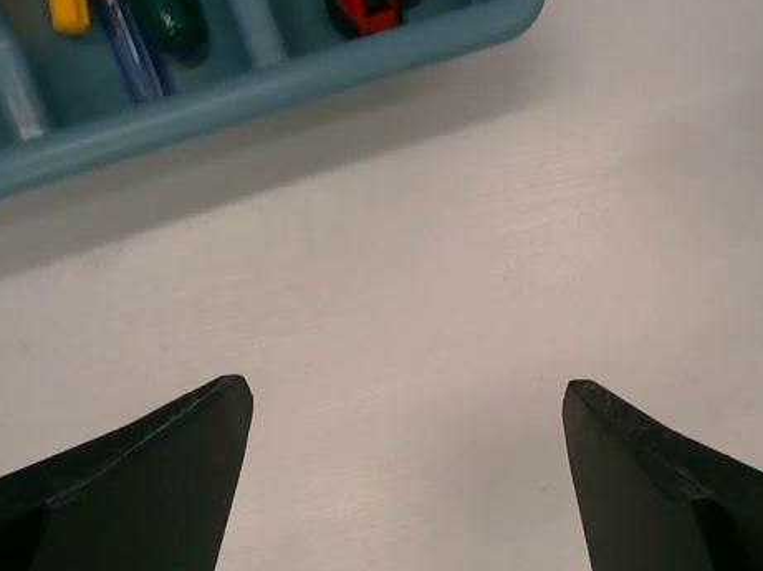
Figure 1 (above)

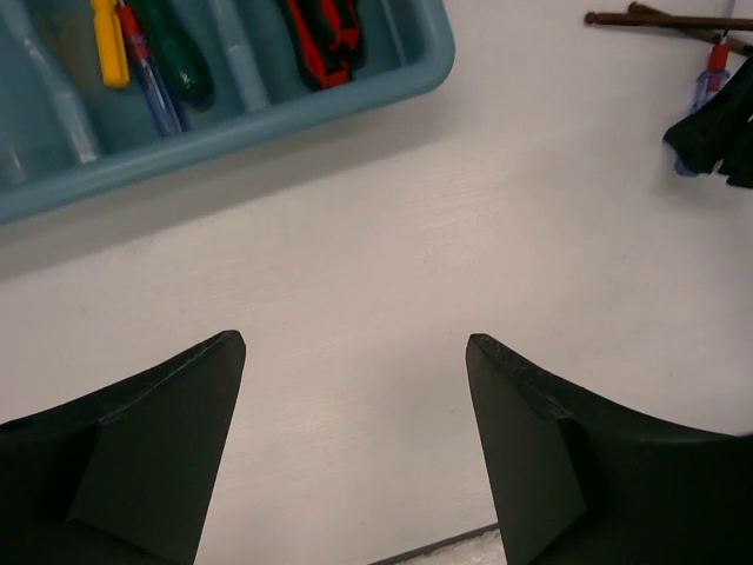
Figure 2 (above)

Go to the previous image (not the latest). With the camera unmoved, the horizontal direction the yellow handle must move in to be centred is right.
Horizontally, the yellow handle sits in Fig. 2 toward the left.
